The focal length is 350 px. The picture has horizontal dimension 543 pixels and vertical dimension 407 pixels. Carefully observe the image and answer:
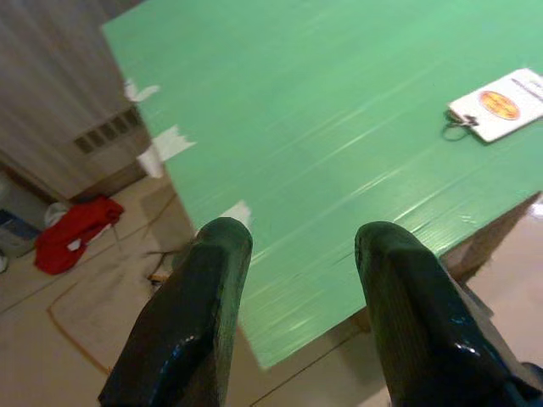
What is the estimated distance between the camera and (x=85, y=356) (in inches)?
30.96

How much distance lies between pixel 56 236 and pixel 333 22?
0.90m

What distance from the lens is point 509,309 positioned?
0.67 meters

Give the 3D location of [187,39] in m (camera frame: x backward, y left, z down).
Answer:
(-0.465, 0.119, -0.223)

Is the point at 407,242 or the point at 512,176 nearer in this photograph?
the point at 407,242

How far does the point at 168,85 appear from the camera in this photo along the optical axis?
416mm

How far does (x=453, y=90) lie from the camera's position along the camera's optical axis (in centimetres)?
29.6

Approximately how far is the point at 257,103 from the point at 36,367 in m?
0.85

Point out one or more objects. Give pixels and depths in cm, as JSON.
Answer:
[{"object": "tag", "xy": [499, 104], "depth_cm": 27.3}]

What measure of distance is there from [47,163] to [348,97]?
0.83 metres

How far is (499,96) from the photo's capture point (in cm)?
27.7

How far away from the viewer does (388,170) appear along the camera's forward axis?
0.27 meters

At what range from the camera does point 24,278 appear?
918mm

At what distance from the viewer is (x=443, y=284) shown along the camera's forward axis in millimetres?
65

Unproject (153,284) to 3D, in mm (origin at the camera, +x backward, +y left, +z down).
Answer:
(-829, 297, 197)

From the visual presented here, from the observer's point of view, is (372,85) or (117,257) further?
(117,257)

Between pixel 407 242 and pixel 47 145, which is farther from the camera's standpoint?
pixel 47 145
